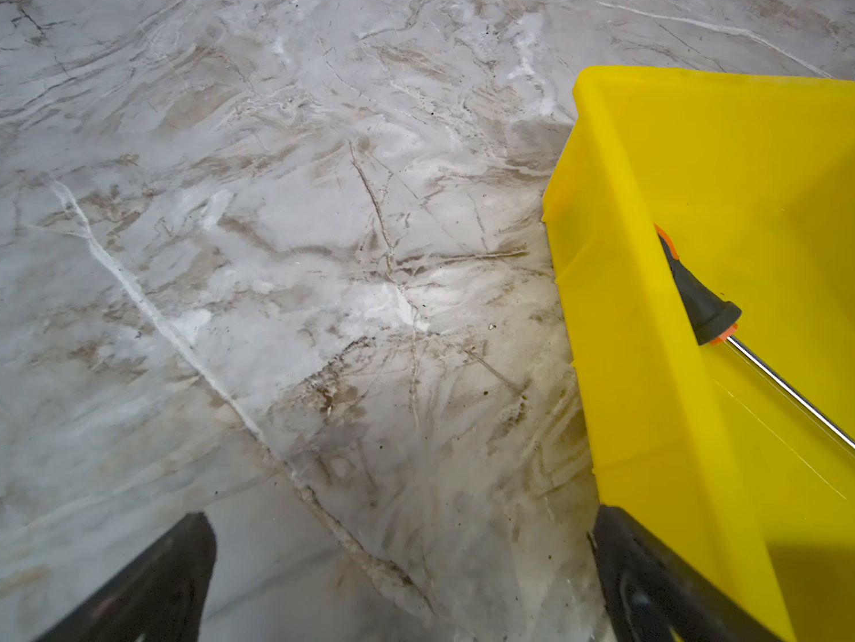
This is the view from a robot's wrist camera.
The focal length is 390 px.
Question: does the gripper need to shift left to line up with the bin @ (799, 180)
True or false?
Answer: False.

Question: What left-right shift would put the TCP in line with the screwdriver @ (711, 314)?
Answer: 5.8 inches right.

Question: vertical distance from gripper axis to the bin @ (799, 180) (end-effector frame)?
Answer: 2.1 inches up.

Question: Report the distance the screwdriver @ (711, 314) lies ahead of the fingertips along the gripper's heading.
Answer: Approximately 4.0 inches.

